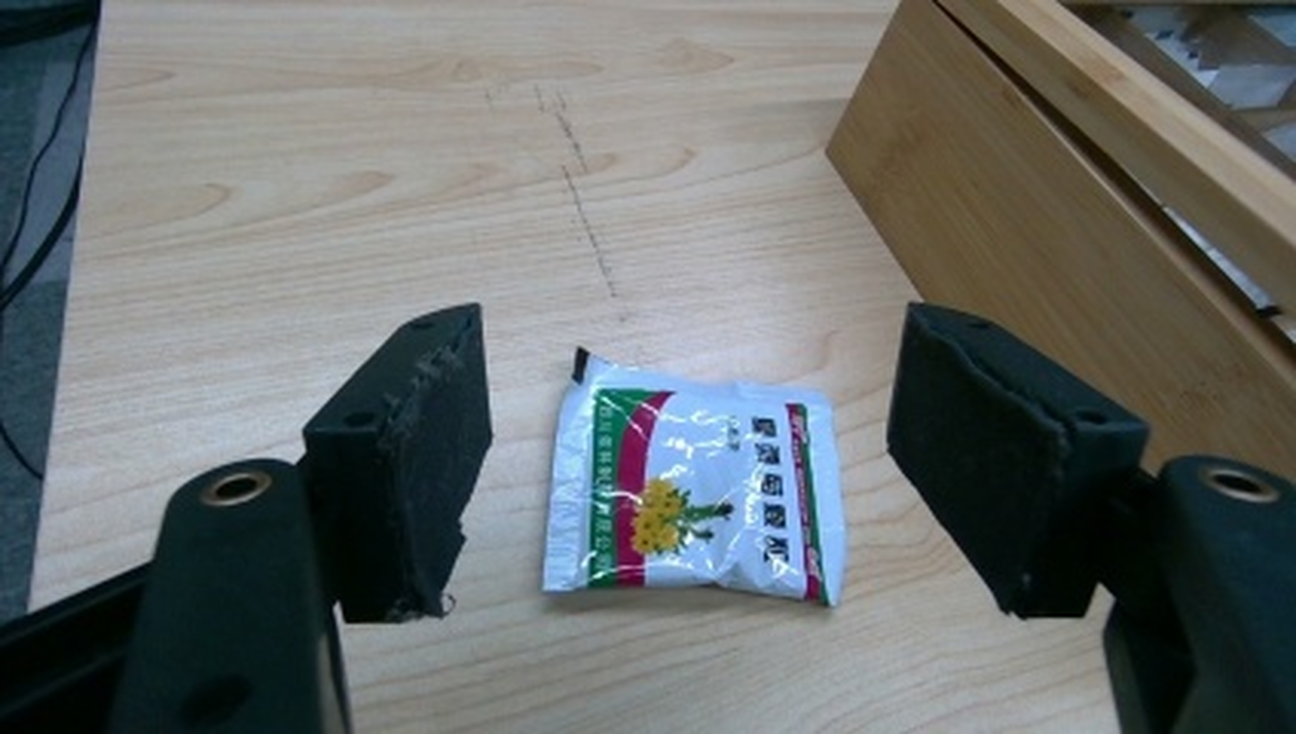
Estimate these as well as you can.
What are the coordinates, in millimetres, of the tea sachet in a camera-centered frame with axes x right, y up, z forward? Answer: (11, -33, 176)
